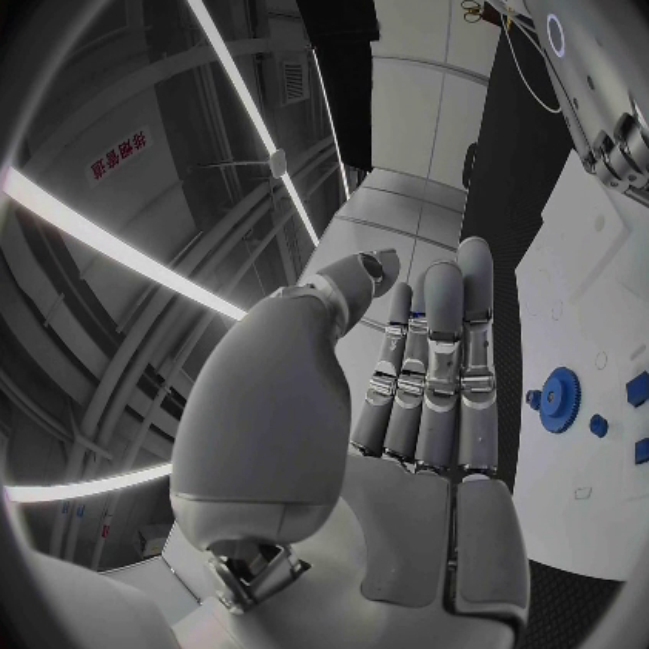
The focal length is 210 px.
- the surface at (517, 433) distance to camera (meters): 0.20
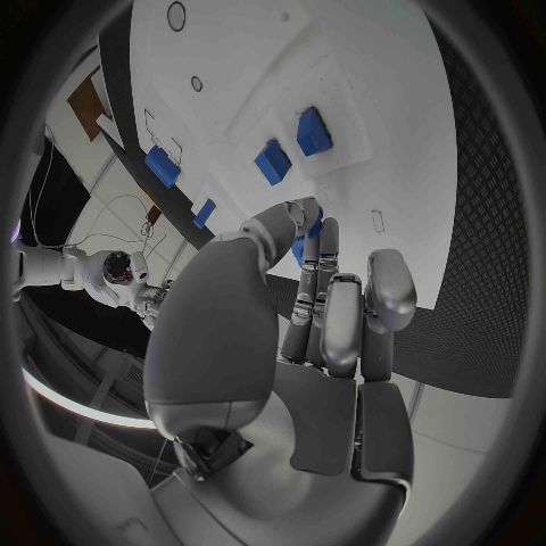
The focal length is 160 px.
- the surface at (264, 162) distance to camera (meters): 0.09
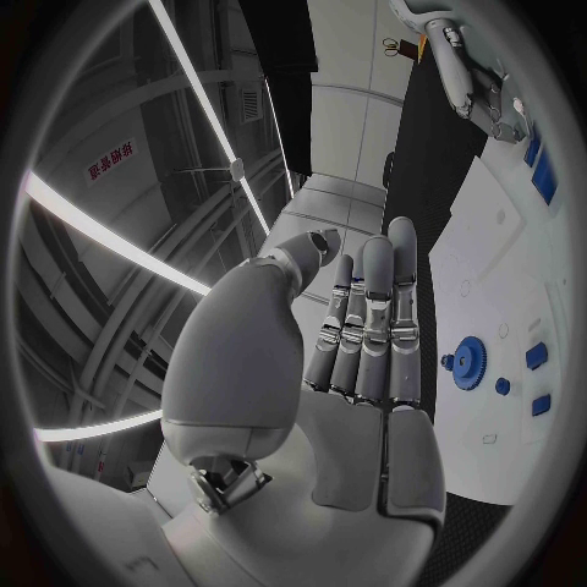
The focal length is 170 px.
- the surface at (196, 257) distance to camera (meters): 2.28
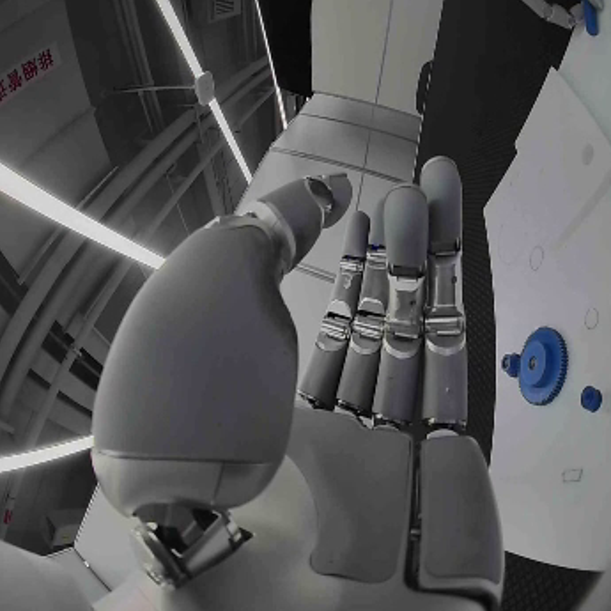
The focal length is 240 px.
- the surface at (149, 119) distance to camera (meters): 2.04
